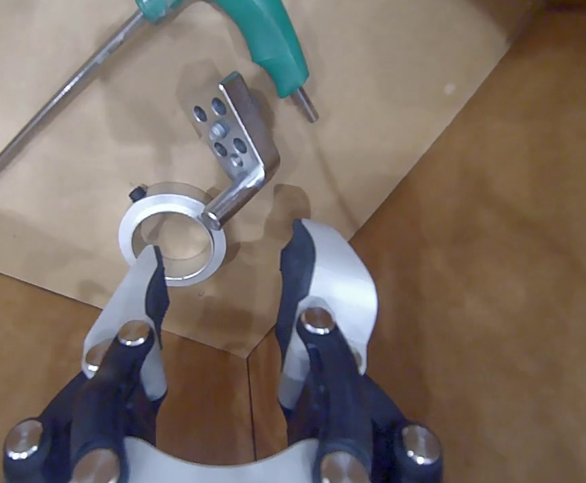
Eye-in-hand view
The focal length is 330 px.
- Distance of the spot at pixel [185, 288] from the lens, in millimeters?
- 169mm.
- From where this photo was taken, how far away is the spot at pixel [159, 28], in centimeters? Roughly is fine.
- 11cm.
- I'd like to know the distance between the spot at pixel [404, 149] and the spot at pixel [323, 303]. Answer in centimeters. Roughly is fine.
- 9cm.
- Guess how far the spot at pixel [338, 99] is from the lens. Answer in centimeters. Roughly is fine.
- 13cm.
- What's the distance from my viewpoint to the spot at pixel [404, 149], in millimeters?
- 149mm.
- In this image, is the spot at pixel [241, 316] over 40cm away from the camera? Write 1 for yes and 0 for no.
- 0
